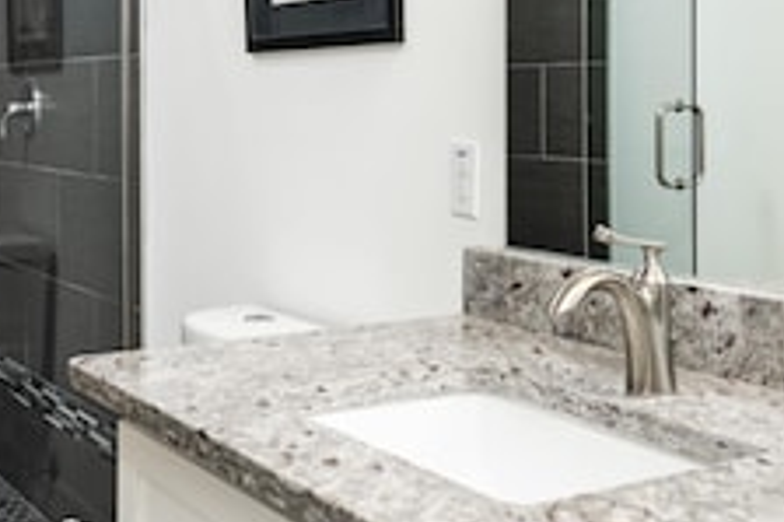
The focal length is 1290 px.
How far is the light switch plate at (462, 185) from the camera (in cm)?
190.9
